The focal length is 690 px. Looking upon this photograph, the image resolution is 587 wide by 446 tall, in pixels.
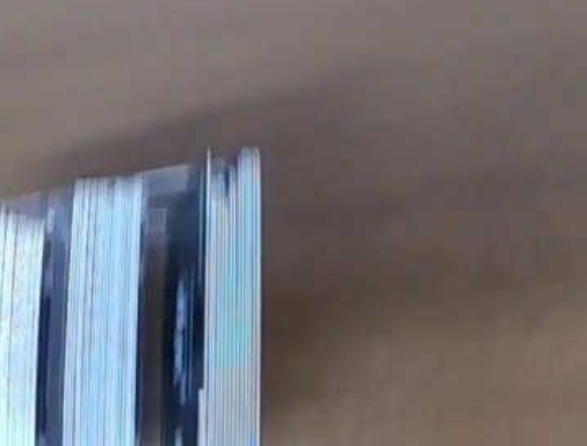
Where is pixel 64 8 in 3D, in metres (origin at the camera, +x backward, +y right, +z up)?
(-0.296, -0.102, 0.102)

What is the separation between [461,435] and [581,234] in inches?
3.33

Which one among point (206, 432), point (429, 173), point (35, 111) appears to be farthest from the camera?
point (35, 111)

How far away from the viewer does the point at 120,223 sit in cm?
18.8

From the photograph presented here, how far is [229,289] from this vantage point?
16.7 cm

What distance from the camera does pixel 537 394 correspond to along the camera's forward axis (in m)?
0.222

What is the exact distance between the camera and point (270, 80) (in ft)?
0.881

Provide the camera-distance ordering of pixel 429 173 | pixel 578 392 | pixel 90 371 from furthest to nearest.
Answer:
pixel 429 173 → pixel 578 392 → pixel 90 371

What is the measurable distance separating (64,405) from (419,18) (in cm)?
19.8

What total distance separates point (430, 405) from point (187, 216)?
0.107 metres

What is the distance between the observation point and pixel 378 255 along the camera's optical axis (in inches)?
9.55

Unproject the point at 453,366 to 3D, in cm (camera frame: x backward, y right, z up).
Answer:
(-22.8, 5.5, -4.8)

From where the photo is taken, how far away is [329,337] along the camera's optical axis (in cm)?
23.7

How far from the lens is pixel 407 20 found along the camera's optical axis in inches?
10.57

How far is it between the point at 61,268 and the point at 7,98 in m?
0.128

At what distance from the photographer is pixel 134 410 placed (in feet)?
0.569

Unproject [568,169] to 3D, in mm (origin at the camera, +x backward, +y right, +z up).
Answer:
(-242, 103, 23)

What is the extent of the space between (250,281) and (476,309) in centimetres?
9.9

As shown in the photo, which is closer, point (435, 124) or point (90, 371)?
point (90, 371)

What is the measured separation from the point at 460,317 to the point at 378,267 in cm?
3.4

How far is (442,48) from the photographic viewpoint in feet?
0.863

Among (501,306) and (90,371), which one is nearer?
(90,371)

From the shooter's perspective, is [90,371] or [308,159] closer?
[90,371]
